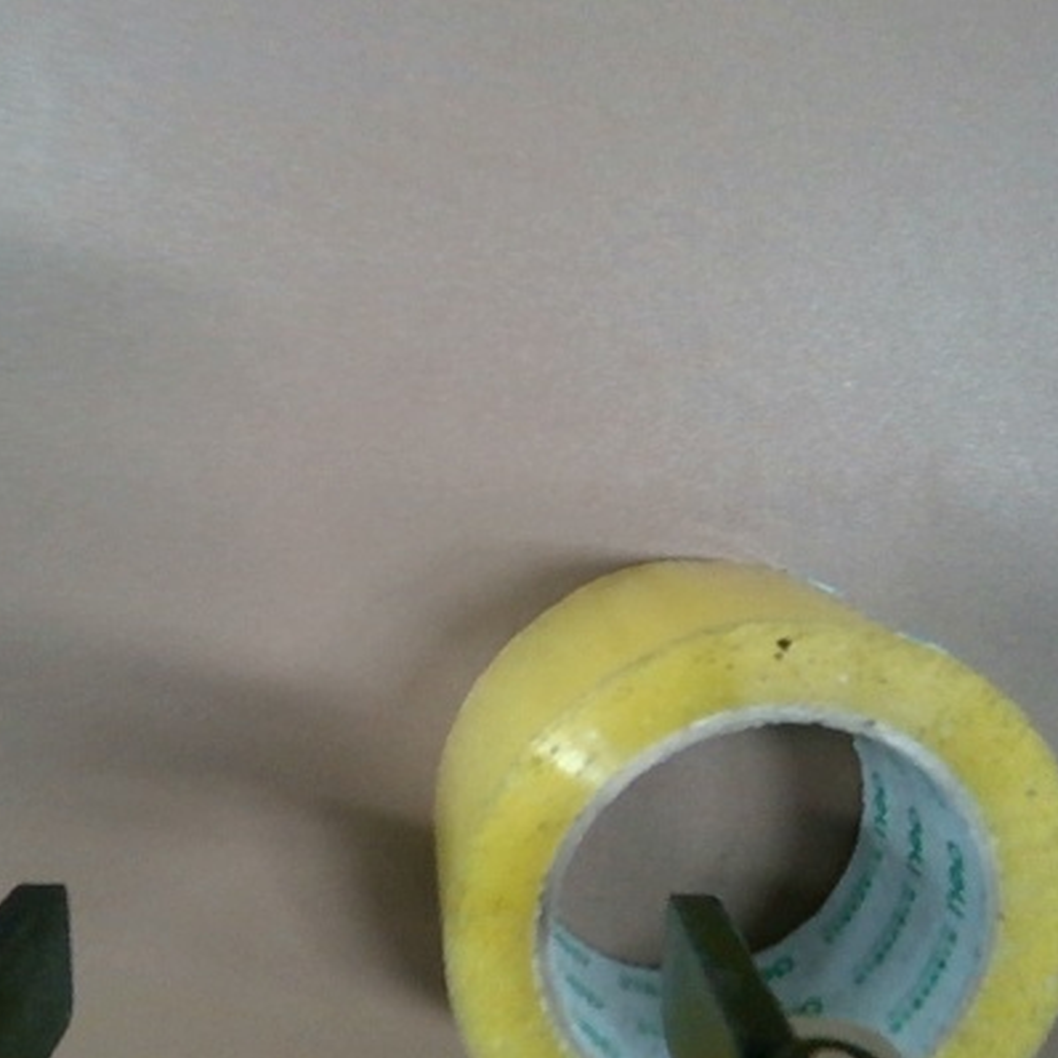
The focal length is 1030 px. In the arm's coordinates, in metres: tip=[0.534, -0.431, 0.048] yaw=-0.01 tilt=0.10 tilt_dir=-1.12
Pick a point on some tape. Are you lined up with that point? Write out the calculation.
Tape: at (942, 947)
Going straight down, the gripper lands at: (373, 820)
Error right in the picture ≈ 0.102 m
Error up in the picture ≈ -0.013 m
Picture right, in the arm's axes = (cos(yaw), sin(yaw)) = (cos(-0.01), sin(-0.01)) = (1.000, -0.010)
Picture up, in the arm's axes = (-sin(yaw), cos(yaw)) = (0.010, 1.000)
Move = error right · picture right + error up · picture up = 0.102 · (1.000, -0.010) + (-0.013) · (0.010, 1.000) = (0.102, -0.014) m
Goal = tip + move = (0.534, -0.431) + (0.102, -0.014) = (0.636, -0.445) m
Distance to move = √(0.102² + (-0.014)²) = 0.103 m
Lined up (within 0.02 m)? 0.103 ≥ 0.02, so no
